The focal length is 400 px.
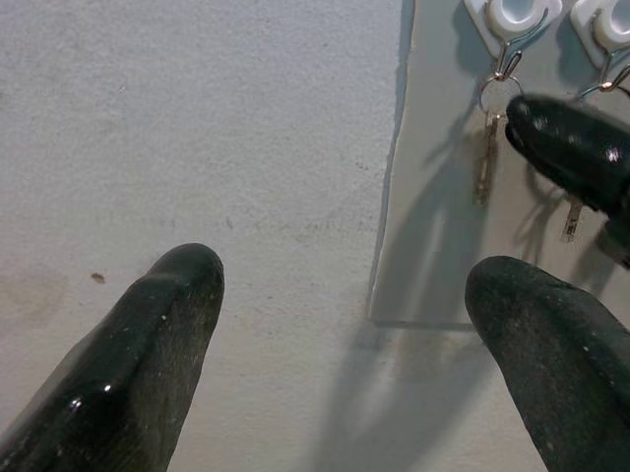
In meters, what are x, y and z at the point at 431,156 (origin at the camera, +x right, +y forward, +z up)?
(0.067, 0.243, 0.049)

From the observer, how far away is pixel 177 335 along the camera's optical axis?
0.233 feet

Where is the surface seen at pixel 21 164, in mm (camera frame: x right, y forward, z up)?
(-183, 241, 44)

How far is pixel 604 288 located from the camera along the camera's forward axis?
280 millimetres

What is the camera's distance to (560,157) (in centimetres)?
18.3

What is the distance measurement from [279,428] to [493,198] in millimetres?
247

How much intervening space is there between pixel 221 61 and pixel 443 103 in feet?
0.419

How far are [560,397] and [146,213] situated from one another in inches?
9.66

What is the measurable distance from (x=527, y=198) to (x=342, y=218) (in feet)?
0.387

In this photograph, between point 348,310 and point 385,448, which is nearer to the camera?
point 348,310

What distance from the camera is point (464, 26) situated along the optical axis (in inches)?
8.45

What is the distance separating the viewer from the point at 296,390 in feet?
1.039

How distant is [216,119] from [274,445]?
269 millimetres

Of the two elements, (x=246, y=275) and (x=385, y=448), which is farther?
(x=385, y=448)

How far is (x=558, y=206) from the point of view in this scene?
0.839ft

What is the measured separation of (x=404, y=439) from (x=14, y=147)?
1.165 ft

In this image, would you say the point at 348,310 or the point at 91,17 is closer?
the point at 91,17

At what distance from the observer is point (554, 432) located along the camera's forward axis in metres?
0.070

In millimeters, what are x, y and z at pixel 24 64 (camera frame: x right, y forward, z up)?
(-164, 218, 95)

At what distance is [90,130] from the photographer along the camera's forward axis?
23.3 cm

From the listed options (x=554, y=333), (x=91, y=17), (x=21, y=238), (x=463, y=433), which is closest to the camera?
(x=554, y=333)

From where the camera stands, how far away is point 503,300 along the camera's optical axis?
87 mm

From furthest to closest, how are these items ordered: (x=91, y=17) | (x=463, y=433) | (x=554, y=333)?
(x=463, y=433) → (x=91, y=17) → (x=554, y=333)
